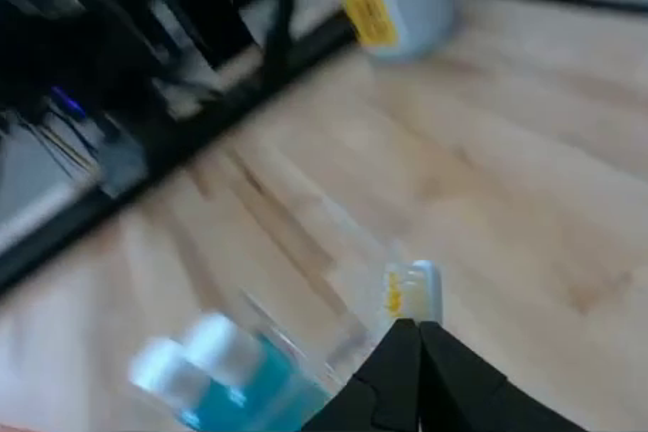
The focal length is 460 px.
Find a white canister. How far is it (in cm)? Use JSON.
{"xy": [402, 26], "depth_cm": 44.0}
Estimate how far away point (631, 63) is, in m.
0.33
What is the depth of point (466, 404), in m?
0.07
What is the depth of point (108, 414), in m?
0.32
